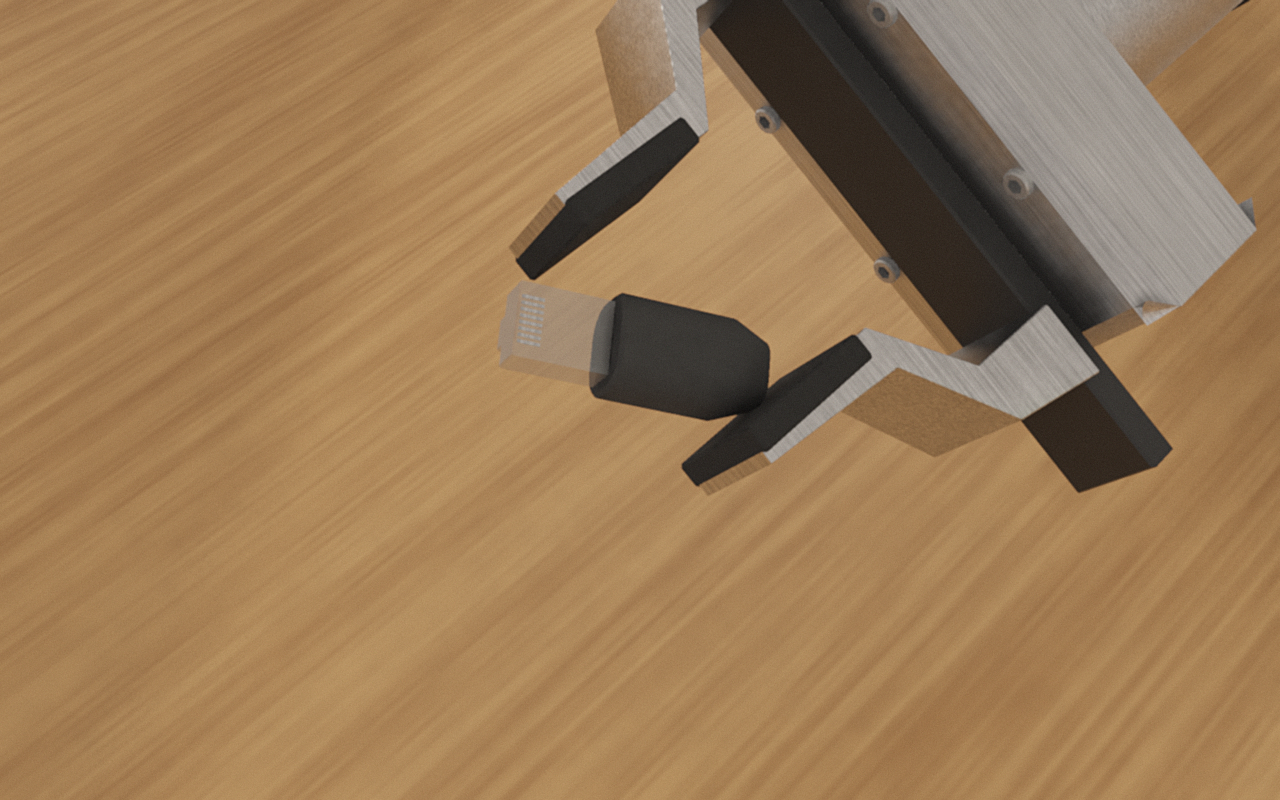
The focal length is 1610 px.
- what depth is the plug at x=636, y=351 at
(Unit: cm)
- The scene depth at the plug at x=636, y=351 is 23.3 cm.
- The spot at pixel x=801, y=731 is how far from the camera? (Unit: cm)
- From the viewpoint of this photo, the spot at pixel x=801, y=731 is 30.7 cm away.
- How far is the spot at pixel x=611, y=171 from me, looking through this camera? (Unit: cm)
- The spot at pixel x=611, y=171 appears at a camera distance of 23.2 cm.
